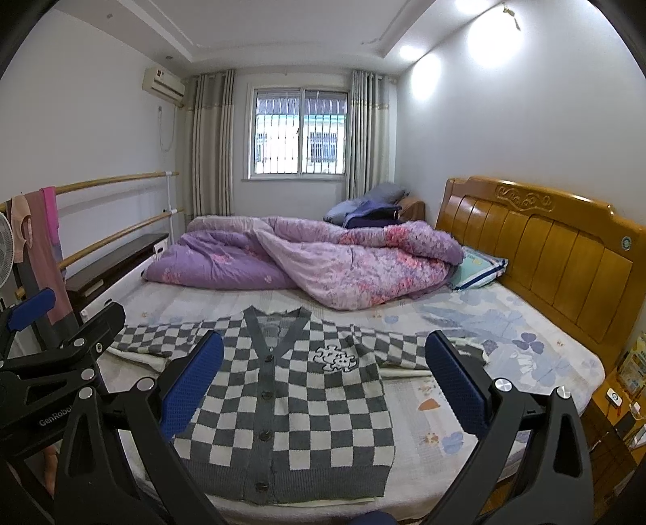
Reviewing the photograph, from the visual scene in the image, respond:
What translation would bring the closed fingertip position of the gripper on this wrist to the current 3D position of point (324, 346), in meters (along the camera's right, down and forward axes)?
(0.018, 0.231, 0.582)

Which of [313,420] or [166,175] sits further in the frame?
[166,175]

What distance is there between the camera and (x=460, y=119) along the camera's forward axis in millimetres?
1611

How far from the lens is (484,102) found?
4.153 feet

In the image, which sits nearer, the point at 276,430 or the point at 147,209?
the point at 276,430

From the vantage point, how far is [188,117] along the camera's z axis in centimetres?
248.4

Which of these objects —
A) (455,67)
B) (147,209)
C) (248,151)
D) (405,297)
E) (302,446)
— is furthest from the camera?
(248,151)

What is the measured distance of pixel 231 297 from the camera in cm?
101.5

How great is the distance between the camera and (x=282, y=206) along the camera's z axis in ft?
10.458

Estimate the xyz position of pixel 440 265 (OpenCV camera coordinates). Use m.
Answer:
(0.579, 0.043, 1.079)

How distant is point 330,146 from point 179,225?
220.1cm

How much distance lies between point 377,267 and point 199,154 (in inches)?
107.95

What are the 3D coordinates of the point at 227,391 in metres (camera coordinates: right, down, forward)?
(-0.226, 0.332, 0.521)

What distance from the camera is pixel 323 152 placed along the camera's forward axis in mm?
3076

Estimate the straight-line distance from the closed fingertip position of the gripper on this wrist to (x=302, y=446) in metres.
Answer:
0.445

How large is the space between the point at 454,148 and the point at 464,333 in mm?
1698

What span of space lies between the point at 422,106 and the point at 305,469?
118.65 inches

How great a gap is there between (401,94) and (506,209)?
7.878 ft

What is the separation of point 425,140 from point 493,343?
2.250 metres

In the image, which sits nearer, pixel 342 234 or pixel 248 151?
pixel 342 234

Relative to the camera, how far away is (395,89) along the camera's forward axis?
9.104 feet

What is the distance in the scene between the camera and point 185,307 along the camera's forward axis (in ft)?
2.953

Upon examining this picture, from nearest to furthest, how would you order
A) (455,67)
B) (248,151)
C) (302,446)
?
(302,446) → (455,67) → (248,151)

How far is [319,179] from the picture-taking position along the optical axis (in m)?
3.144

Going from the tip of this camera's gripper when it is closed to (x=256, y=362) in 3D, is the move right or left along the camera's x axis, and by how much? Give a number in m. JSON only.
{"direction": "left", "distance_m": 0.173}

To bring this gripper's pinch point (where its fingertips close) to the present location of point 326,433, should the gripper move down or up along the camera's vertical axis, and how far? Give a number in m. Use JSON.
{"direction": "down", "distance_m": 0.341}

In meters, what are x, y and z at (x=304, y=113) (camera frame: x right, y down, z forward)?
(-0.184, -1.857, 2.849)
